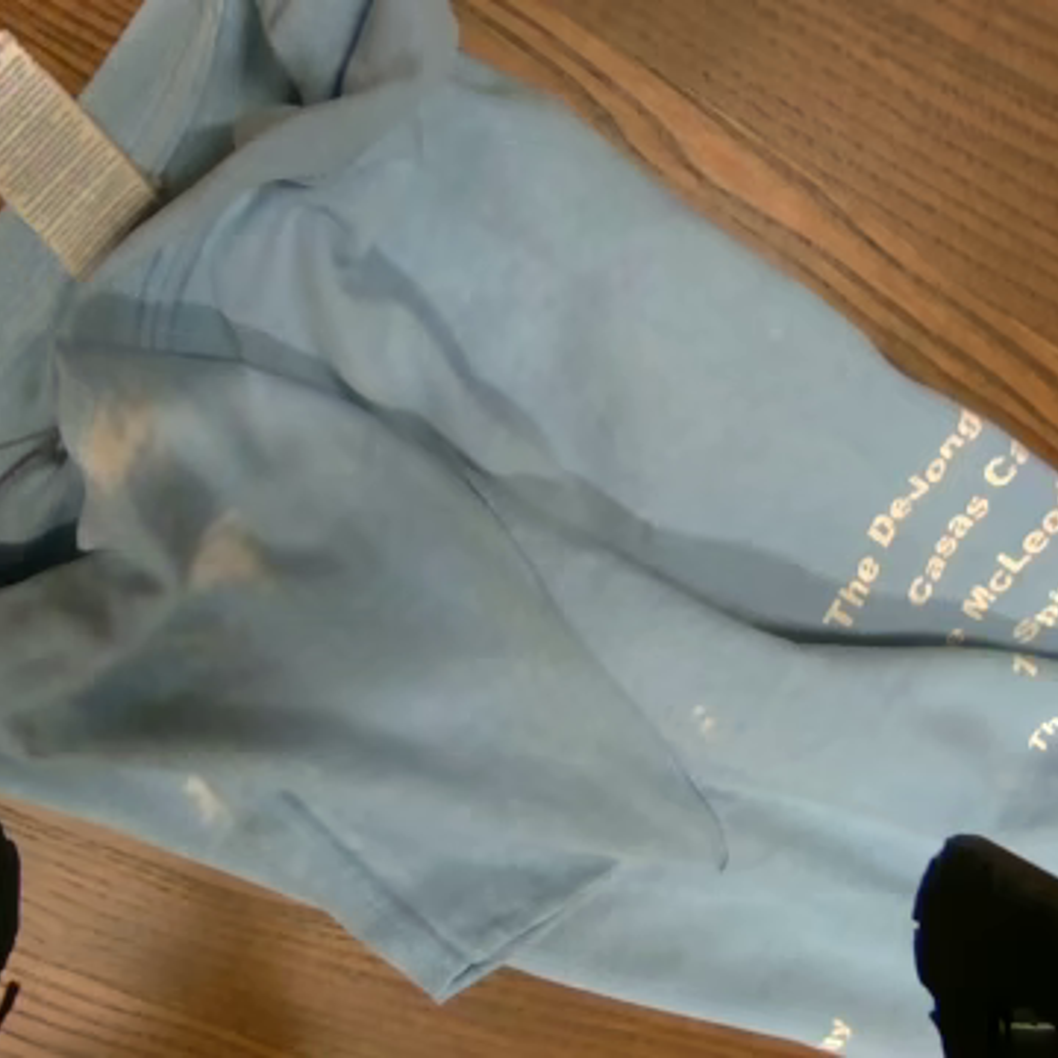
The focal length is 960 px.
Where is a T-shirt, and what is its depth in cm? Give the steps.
Pixel: (401, 545)
Edge pixels: (482, 974), (754, 257)
Span in pixels = sqrt((754 - 482)**2 + (974 - 257)**2) = 767 px
Actual span ~ 21.5 cm
Depth = focal length * actual span / span in pixels = 960 * 21.5 / 767 = 26.9 cm
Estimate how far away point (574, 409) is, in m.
0.24
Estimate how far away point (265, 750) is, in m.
0.26
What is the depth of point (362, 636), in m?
0.25
